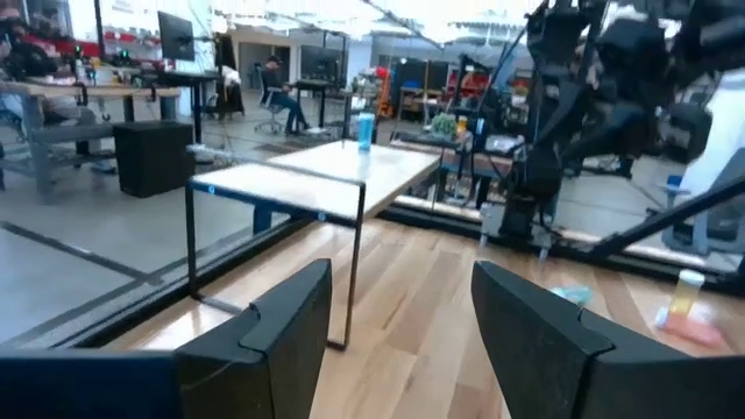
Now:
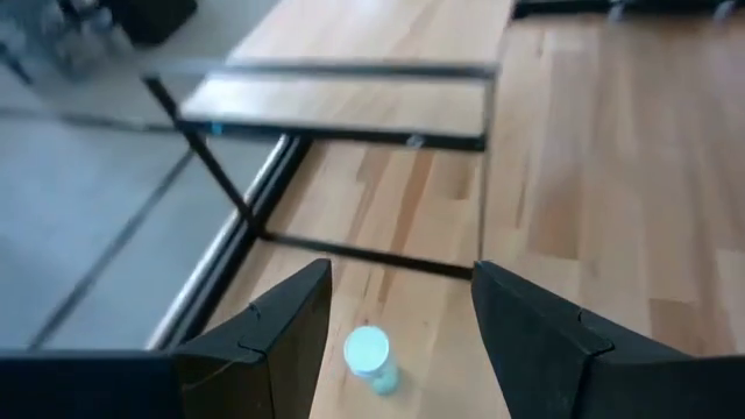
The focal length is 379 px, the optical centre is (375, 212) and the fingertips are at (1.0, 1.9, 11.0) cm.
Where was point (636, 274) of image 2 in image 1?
[452, 369]
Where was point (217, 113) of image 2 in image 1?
[213, 183]
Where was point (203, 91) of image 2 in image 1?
[210, 175]
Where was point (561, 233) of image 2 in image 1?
[411, 338]
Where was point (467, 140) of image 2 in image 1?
[347, 220]
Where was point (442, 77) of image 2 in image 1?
[343, 183]
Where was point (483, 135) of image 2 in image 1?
[356, 219]
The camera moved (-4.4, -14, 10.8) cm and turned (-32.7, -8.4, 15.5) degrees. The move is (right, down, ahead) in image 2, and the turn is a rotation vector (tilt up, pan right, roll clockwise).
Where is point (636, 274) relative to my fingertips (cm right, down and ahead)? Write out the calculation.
In image 1: (452, 369)
Lens distortion: small
With the camera's turn undone = (452, 369) rotated by (32.7, 8.4, -15.5) degrees = (518, 114)
Disparity in y = 114 - 274 = -160 px
Pixels from centre = 114 - 212 = -98 px
Depth = (focal length × move down - pixels from centre × move ahead) / disparity = (379 × (-14) - (-98) × 10.8) / (-160) = (-5306 - (-1058.4)) / (-160) = -4247.6 / (-160) = 26.5 cm
Right of the camera ≈ 18.5 cm
Down from the camera ≈ 4.4 cm
Offset = (right, down, depth) - fingertips = (18.5, 4.4, 26.5) - (1.0, 1.9, 11.0) = (17.5, 2.5, 15.5) cm
Between the fingers? no
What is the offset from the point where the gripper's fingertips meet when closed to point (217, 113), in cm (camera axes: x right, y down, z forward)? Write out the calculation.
In image 1: (213, 183)
Lens distortion: small
With the camera's turn undone = (213, 183) rotated by (32.7, 8.4, -15.5) degrees = (217, -12)
Disparity in y = -12 - 113 = -125 px
Pixels from centre = -12 - 212 = -224 px
Depth = (focal length × move down - pixels from centre × move ahead) / disparity = (379 × (-14) - (-224) × 10.8) / (-125) = (-5306 - (-2419.2)) / (-125) = -2886.8 / (-125) = 23.1 cm
Right of the camera = (x - centre x) × depth / focal length = (217 - 375) × 23.1 / 379 = -9.6 cm
Down from the camera = (y - centre y) × depth / focal length = (113 - 212) × 23.1 / 379 = -6.0 cm
Offset = (right, down, depth) - fingertips = (-9.6, -6.0, 23.1) - (1.0, 1.9, 11.0) = (-10.6, -7.9, 12.1) cm
Between the fingers? no
